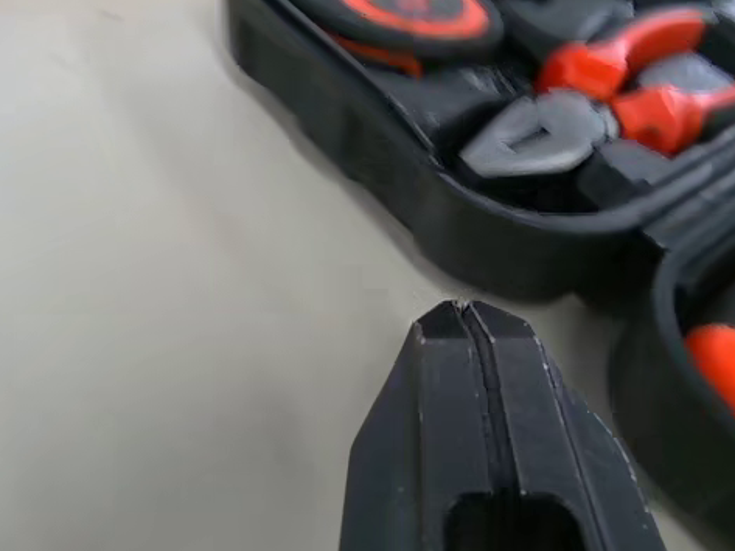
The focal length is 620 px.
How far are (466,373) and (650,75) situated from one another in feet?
0.50

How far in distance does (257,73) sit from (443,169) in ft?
0.24

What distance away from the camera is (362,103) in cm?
14.2

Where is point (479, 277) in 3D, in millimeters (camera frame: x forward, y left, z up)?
(136, -25, 0)

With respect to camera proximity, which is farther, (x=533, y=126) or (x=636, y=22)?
(x=636, y=22)

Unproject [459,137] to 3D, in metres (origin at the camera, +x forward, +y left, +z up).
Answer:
(0.148, -0.022, 0.033)

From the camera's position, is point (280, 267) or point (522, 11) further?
point (522, 11)

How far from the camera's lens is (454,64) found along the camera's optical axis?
0.558 ft

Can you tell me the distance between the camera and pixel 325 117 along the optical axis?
0.15 m

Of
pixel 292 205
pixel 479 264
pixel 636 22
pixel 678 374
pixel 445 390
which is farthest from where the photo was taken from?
pixel 636 22

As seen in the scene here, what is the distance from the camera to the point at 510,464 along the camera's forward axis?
0.06 metres

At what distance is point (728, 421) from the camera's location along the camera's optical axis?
0.10m

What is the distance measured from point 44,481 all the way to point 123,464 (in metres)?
0.01

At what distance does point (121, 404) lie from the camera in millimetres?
114

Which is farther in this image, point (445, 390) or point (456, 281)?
point (456, 281)

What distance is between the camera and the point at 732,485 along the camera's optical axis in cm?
9.9

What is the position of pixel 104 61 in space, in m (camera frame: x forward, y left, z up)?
(0.182, 0.075, 0.061)

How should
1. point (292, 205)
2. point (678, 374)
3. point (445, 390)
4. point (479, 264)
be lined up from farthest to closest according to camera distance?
point (292, 205) → point (479, 264) → point (678, 374) → point (445, 390)

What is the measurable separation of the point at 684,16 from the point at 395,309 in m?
0.15

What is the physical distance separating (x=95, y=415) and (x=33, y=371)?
16 millimetres

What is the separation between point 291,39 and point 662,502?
0.444 ft

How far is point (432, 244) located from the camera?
13.9 centimetres

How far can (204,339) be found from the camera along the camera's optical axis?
125 mm
